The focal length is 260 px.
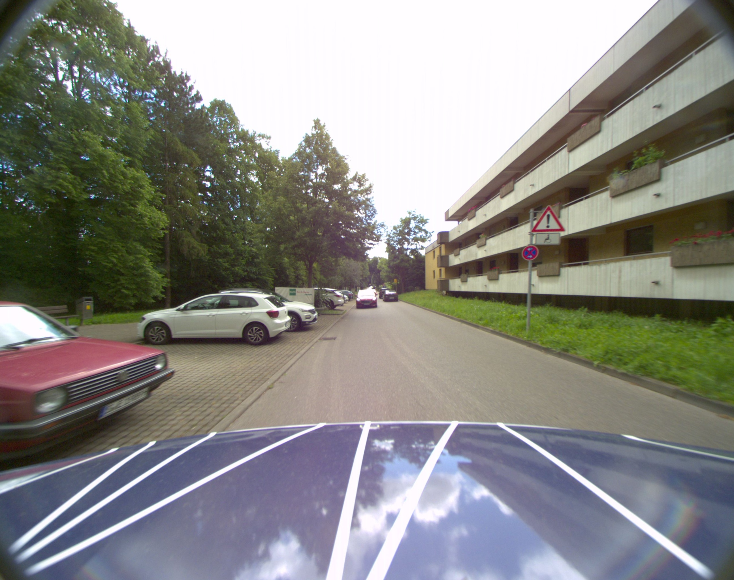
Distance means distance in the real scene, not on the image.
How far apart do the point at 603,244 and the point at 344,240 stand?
13.0 meters

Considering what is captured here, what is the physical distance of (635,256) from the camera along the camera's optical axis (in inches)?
403

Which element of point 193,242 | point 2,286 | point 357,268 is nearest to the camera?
point 2,286

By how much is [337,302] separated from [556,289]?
1350 centimetres

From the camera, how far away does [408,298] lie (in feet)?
94.0

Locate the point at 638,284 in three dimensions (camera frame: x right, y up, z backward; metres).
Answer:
(8.98, 0.29, -8.58)

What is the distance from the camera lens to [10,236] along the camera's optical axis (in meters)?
14.8

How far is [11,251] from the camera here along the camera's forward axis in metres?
14.8

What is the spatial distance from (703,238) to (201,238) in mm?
29064

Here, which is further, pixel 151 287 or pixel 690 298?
pixel 151 287

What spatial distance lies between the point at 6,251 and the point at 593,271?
98.0 ft

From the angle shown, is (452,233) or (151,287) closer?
(151,287)

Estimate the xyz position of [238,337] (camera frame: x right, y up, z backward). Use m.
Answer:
(-3.53, -1.20, -6.98)

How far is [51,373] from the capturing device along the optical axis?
254 centimetres

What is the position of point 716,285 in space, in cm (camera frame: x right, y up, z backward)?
(896, 20, -665)

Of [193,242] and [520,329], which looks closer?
[520,329]

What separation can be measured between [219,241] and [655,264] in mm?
27836

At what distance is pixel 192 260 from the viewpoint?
71.2ft

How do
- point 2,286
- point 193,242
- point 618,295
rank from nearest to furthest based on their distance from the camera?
1. point 618,295
2. point 2,286
3. point 193,242

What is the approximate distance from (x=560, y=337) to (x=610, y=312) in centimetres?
752

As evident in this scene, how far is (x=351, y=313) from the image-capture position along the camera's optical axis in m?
18.5

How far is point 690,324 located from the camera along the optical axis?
8.40 m

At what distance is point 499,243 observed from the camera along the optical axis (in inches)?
702
